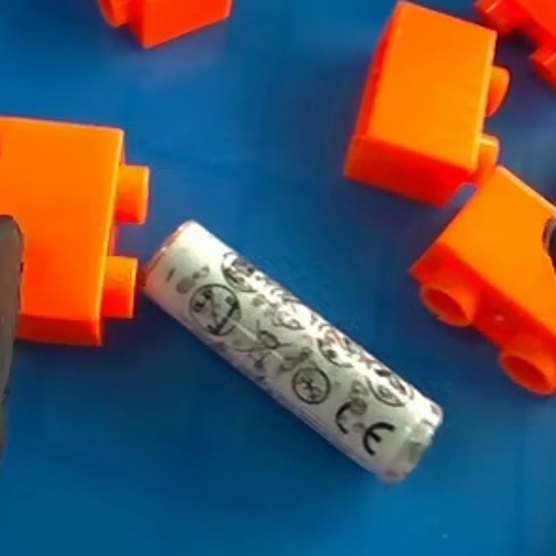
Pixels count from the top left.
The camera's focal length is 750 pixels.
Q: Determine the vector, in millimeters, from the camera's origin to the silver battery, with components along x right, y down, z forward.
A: (7, 22, 110)
